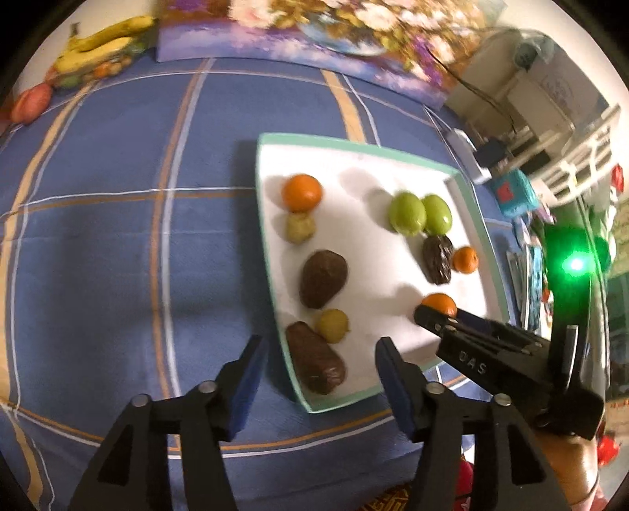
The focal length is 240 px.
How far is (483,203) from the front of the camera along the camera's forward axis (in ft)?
1.121

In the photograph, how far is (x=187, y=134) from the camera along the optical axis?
0.610ft

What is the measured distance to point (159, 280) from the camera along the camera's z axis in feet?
0.489

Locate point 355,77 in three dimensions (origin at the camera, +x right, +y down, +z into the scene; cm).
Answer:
(6.8, -36.5, 32.7)

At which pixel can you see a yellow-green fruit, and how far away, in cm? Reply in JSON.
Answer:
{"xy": [333, 325], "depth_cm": 16.4}

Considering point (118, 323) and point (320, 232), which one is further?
point (320, 232)

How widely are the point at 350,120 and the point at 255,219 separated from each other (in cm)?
19.6

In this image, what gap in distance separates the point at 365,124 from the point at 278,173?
162 mm

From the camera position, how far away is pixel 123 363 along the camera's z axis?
4.80 inches

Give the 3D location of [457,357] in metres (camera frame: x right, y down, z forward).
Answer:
(0.078, 0.046, 0.115)

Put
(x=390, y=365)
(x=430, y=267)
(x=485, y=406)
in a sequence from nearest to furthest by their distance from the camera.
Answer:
(x=485, y=406) → (x=390, y=365) → (x=430, y=267)

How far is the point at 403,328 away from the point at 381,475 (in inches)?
5.47

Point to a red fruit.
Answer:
(30, 102)

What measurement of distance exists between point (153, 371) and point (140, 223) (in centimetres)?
11.5

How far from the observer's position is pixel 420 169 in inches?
10.73

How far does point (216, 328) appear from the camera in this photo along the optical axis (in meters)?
0.156

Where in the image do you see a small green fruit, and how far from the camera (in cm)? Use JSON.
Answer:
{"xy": [299, 228], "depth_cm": 17.8}

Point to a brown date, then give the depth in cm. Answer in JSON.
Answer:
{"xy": [314, 363], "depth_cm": 14.6}

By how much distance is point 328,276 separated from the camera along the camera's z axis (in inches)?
6.47

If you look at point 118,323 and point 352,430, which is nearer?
point 118,323

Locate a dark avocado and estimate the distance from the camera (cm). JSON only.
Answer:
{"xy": [322, 278], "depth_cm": 16.4}

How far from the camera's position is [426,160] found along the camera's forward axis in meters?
0.257
